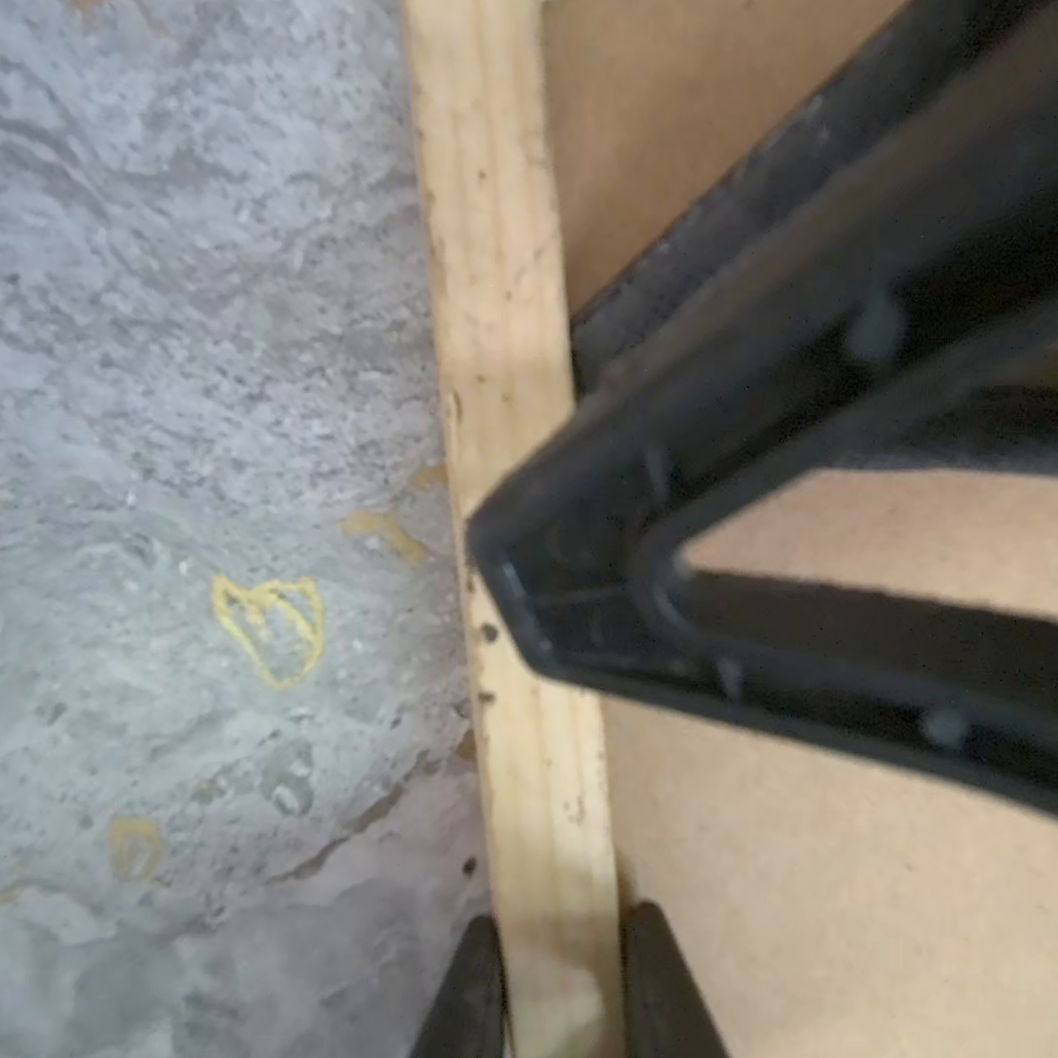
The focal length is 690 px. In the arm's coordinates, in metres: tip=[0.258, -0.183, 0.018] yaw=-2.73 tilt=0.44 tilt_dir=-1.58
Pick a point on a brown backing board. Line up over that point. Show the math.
Brown backing board: pixel (964, 973)
Where the gripper would land: (557, 955)
Gap right in the image ≈ 0.073 m
Gap up in the image ≈ -0.016 m
Image right, in the arm's axes = (cos(yaw), sin(yaw)) = (cos(-2.73), sin(-2.73)) = (-0.916, -0.400)
Image up, in the arm's axes = (-sin(yaw), cos(yaw)) = (0.400, -0.916)
Move = gap right × image right + gap up × image up = 0.073 × (-0.916, -0.400) + (-0.016) × (0.400, -0.916) = (-0.073, -0.015) m
New position = tip + move = (0.258, -0.183) + (-0.073, -0.015) = (0.185, -0.198) m
Length of the move = √((-0.073)² + (-0.015)²) = 0.075 m
Lined up to begin with (within 0.02 m)? 0.075 ≥ 0.02, so no
